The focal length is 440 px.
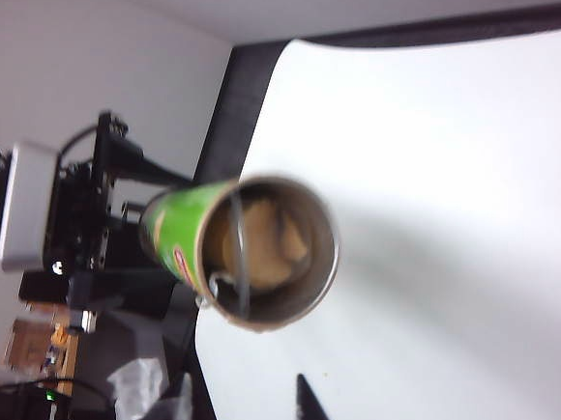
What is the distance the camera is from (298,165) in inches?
19.60

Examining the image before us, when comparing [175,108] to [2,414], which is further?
[175,108]

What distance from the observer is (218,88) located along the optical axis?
10.365ft

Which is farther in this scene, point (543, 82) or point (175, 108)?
point (175, 108)

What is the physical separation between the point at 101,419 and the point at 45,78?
251.7cm

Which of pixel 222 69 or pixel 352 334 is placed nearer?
pixel 352 334

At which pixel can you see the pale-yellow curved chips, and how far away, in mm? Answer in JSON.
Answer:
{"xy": [268, 244], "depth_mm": 209}

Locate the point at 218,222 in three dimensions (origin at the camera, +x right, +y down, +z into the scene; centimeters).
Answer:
(-2.9, 0.6, 20.5)

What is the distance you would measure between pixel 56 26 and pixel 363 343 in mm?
2873

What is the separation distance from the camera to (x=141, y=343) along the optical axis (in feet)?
8.24

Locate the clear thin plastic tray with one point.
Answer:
(239, 259)

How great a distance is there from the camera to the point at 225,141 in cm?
295.3

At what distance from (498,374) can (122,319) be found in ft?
8.44

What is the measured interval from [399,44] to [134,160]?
1416mm

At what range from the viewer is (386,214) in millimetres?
335

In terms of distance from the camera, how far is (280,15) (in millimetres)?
1919

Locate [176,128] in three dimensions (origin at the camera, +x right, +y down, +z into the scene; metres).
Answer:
(-0.727, -0.569, 3.079)

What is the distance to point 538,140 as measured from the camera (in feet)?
0.77

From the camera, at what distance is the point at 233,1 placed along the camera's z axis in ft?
6.39
